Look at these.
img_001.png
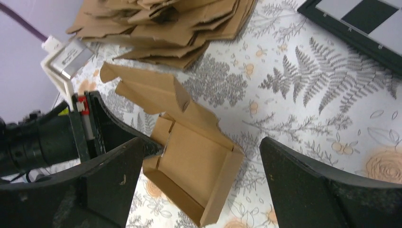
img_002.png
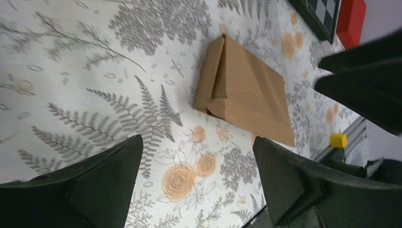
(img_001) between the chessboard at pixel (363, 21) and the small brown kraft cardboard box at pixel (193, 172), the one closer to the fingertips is the small brown kraft cardboard box.
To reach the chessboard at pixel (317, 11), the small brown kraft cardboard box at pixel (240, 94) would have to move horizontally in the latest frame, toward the right.
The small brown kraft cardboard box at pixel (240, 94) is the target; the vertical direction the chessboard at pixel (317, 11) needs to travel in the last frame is down.
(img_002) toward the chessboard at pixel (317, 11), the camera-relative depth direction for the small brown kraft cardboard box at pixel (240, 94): farther
